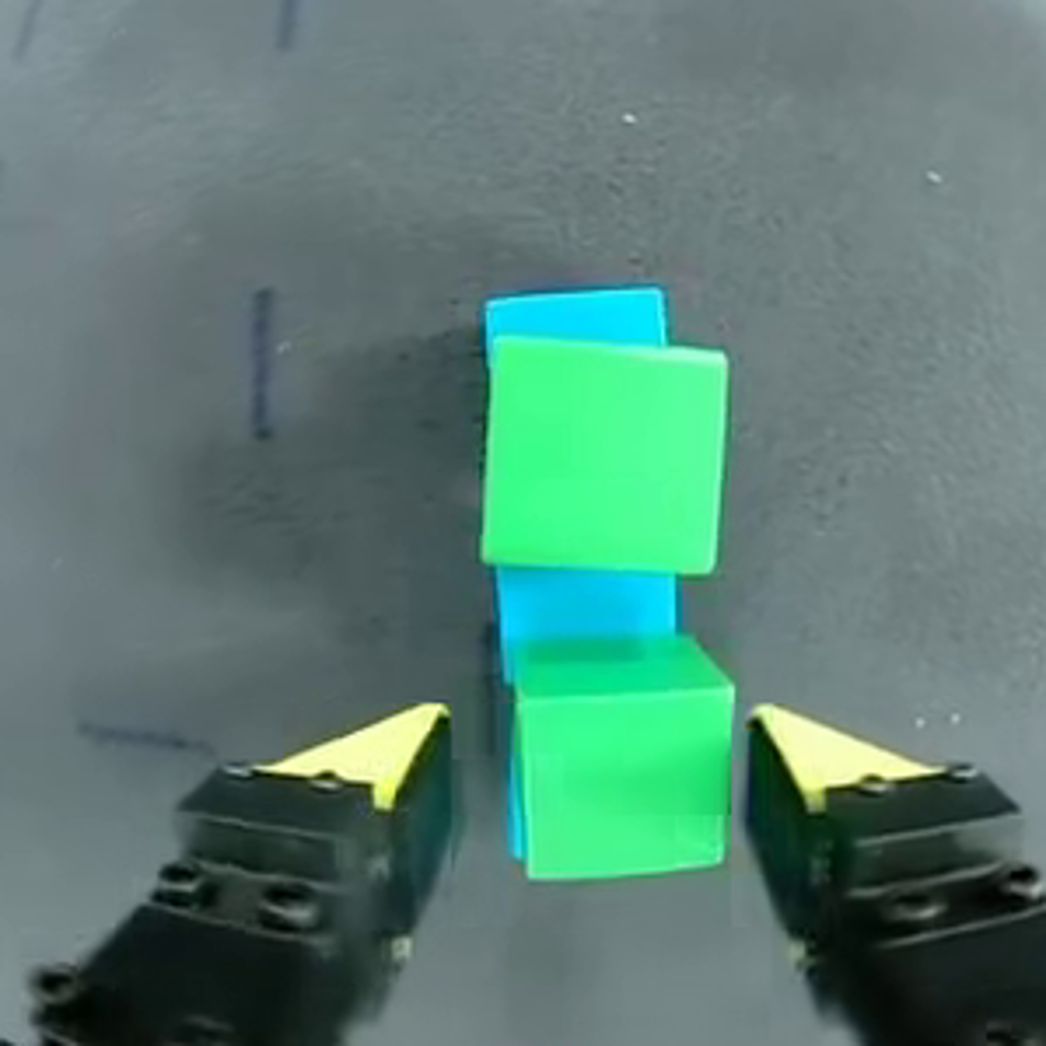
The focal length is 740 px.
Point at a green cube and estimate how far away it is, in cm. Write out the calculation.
Position in the image: (606, 439)
Endpoints: (486, 450), (720, 461)
Apparent span = √((720 − 486)² + (461 − 450)²) = 234 px
Physical span ≈ 3.0 cm
Distance = focal length × physical span ÷ apparent span = 740 × 3.0 ÷ 234 = 9.5 cm
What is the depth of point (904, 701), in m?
0.164
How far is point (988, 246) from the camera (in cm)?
16.5
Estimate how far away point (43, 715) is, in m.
0.138
